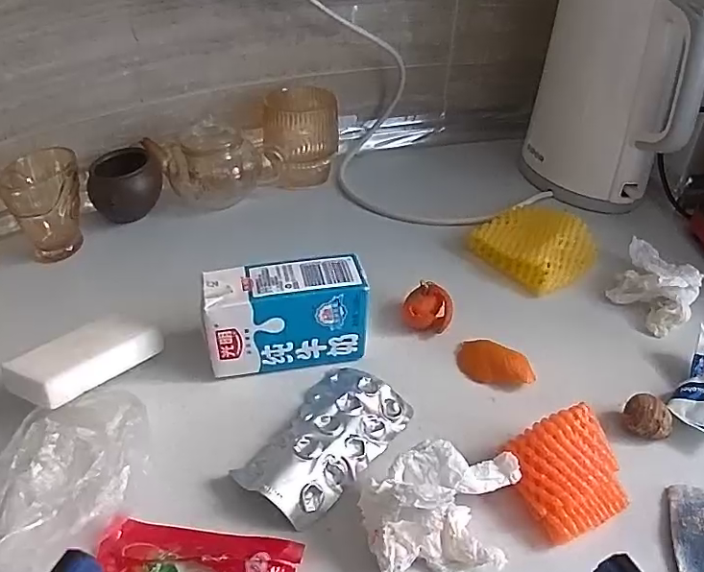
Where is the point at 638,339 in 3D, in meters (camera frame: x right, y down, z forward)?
(0.235, 0.036, 0.447)

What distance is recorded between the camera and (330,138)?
578 mm

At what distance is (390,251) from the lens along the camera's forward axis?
0.514 m

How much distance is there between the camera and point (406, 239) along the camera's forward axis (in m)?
0.531

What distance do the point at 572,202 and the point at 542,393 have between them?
278 millimetres

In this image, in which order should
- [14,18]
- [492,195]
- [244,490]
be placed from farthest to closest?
[492,195] → [14,18] → [244,490]

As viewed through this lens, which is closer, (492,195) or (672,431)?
(672,431)

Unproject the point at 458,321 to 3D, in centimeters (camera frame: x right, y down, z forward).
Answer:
(8.2, 2.6, 45.0)

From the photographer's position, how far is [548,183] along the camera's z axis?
1.987 ft

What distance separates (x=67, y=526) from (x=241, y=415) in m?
0.135

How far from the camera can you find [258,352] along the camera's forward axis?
38.6 cm

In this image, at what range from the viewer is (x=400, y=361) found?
415mm

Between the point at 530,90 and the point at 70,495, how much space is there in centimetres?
67.0

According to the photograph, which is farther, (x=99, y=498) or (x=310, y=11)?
(x=310, y=11)

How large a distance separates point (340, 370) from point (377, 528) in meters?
0.133

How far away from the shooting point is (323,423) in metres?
0.351

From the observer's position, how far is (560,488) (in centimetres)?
30.8

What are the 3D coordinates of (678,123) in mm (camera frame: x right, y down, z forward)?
(294, -162, 472)

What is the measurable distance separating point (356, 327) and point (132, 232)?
0.873ft

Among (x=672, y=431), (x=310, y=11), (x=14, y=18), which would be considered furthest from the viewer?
(x=310, y=11)

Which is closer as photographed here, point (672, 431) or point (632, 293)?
point (672, 431)

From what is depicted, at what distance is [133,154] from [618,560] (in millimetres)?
552

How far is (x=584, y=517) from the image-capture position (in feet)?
1.001
